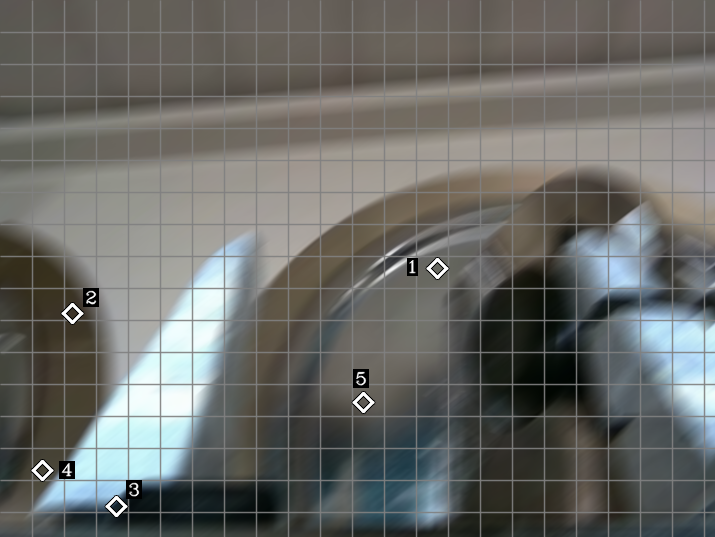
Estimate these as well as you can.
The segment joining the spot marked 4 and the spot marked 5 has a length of 0.12 meters.
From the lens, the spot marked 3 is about 0.05 meters away.
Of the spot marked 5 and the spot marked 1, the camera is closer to the spot marked 5.
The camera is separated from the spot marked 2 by 0.21 meters.
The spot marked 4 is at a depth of 0.17 meters.
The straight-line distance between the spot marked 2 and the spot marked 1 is 0.16 meters.
